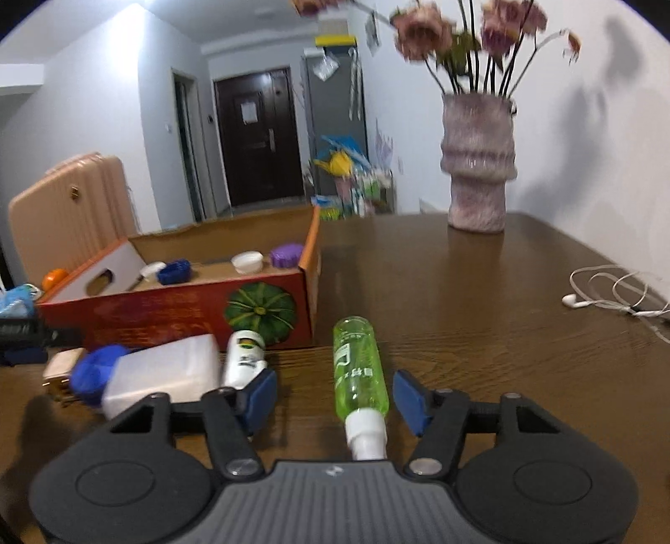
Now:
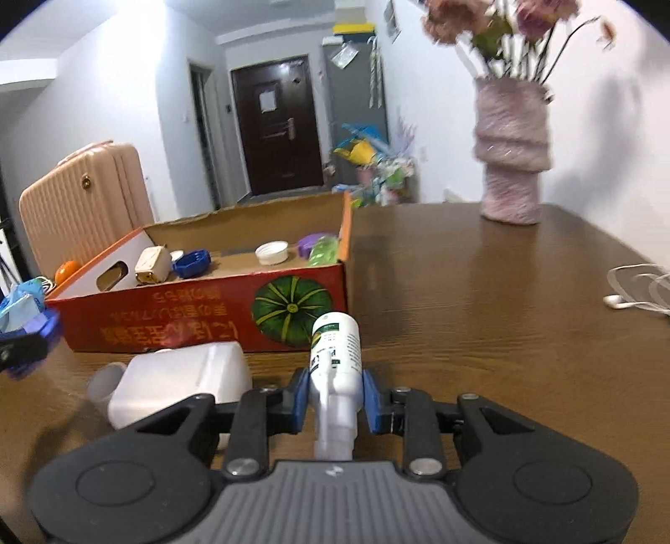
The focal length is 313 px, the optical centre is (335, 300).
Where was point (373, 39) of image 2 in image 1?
[354, 51]
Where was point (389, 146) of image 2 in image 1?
[368, 158]
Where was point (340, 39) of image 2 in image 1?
[321, 51]
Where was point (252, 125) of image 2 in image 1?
[233, 136]
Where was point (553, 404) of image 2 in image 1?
[502, 395]
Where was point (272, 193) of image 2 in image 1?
[252, 204]
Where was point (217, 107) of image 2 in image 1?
[199, 117]
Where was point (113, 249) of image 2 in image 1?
[100, 258]
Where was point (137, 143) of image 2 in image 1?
[122, 154]
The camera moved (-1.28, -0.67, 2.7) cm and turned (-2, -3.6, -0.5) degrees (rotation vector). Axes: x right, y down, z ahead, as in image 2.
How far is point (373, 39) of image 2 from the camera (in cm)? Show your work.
Same point in image 1: (354, 51)
Lens distortion: too large to triangulate
Estimated depth: about 214.9 cm
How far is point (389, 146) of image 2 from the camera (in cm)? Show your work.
Same point in image 1: (368, 158)
Lens distortion: too large to triangulate
Estimated depth: about 260.0 cm
